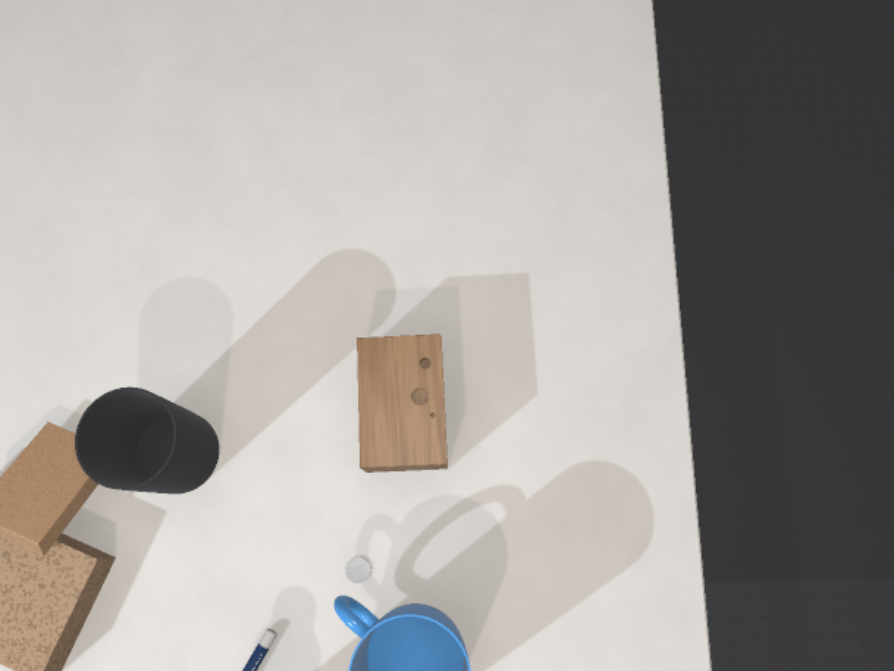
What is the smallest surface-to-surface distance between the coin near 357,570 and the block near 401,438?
71 millimetres

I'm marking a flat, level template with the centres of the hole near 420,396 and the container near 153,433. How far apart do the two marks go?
218 millimetres

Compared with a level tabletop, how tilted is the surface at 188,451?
89 deg

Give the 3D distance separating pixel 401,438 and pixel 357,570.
126 millimetres

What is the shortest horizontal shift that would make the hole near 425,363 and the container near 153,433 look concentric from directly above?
228 millimetres

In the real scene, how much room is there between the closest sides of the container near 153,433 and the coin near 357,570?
142 millimetres

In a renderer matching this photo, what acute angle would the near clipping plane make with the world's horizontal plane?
13 deg

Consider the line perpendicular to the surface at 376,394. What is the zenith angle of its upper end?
0 deg

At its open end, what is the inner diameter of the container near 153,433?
72 millimetres

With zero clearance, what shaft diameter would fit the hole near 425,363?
10 millimetres

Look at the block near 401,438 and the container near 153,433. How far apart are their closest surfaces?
128 millimetres

